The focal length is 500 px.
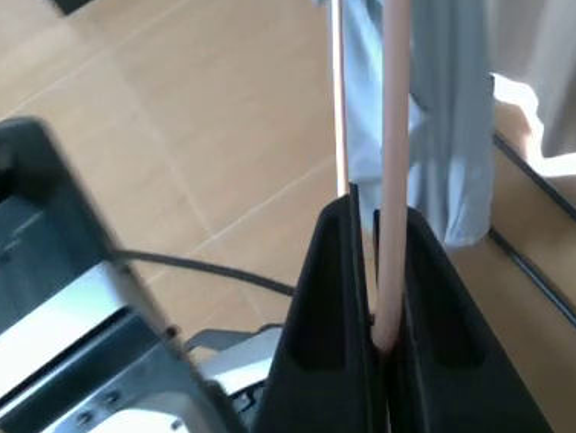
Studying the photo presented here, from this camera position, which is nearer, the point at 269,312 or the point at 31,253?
the point at 31,253

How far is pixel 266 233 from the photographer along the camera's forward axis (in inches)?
47.95

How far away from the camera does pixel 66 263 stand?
44.3 cm

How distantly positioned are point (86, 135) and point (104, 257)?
1231 millimetres

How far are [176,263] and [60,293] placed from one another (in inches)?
33.21

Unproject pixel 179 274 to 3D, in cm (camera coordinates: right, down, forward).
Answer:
(-26.4, 14.4, 125.1)

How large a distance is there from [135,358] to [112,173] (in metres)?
1.126

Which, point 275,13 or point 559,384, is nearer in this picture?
point 559,384

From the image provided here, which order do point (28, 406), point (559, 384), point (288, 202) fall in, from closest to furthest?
point (28, 406), point (559, 384), point (288, 202)

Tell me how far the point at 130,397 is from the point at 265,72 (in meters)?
1.162

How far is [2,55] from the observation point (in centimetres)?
183.7

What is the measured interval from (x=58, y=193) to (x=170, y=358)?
19.0 cm

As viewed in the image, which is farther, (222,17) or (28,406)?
(222,17)

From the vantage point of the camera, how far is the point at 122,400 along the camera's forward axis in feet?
1.334

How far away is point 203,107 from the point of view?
1.450 m

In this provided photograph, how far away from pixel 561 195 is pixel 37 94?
159.1 centimetres

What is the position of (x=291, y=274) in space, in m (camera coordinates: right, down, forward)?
(0.010, 0.136, 1.158)

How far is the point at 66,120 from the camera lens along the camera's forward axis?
160.6cm

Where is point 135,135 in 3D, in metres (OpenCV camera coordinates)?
(-0.437, -0.233, 1.492)

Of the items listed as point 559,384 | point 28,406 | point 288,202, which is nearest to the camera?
point 28,406

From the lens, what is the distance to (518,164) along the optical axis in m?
1.054

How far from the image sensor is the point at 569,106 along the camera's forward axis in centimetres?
94.0

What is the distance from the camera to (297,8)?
148.4 cm
